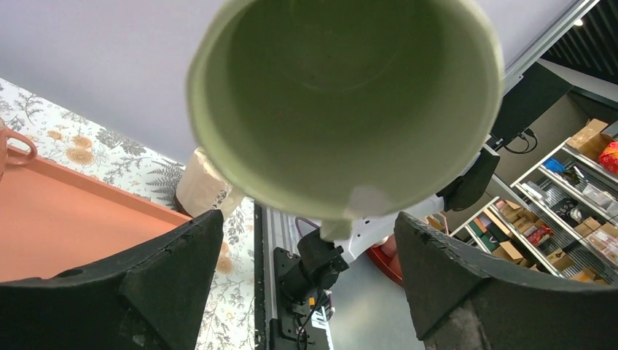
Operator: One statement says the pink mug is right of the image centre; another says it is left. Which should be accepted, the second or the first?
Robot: the second
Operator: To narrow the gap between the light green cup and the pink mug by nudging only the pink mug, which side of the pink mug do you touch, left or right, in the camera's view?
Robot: left
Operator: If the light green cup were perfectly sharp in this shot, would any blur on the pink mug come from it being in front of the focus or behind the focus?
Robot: behind the focus
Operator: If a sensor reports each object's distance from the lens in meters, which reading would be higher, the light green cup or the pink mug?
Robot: the pink mug
